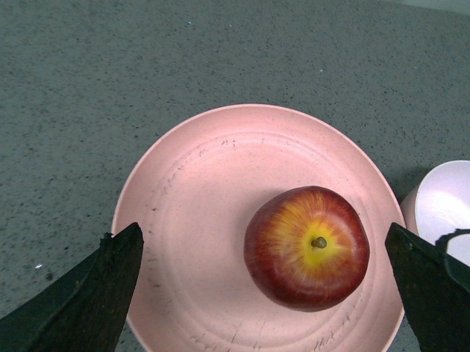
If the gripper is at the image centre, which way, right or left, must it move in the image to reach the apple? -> right
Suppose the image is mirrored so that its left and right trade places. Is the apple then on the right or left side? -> left
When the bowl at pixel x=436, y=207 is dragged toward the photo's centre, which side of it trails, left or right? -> right
